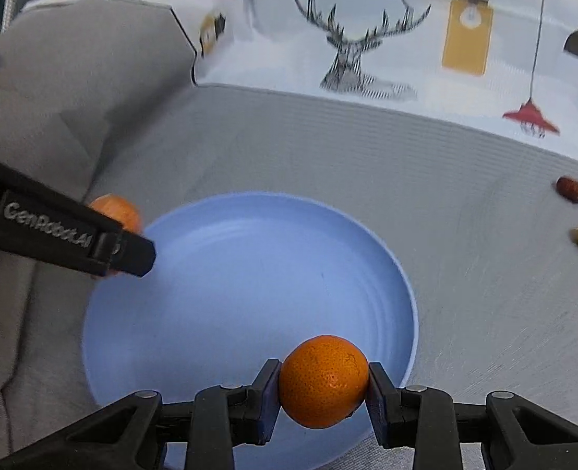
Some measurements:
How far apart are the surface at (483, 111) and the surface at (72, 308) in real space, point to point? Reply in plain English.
Close to 0.482 m.

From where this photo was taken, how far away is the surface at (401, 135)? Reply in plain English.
0.391 m or so.

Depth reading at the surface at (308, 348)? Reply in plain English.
The camera is 0.127 m from the surface at (308, 348).

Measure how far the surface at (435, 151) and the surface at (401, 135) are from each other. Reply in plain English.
Roughly 0.042 m.

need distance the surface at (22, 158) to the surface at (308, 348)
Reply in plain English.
I get 0.265 m.

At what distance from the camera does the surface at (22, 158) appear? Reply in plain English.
Depth: 0.247 m.

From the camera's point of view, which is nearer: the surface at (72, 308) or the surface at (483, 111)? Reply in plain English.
The surface at (72, 308), by the look of it.

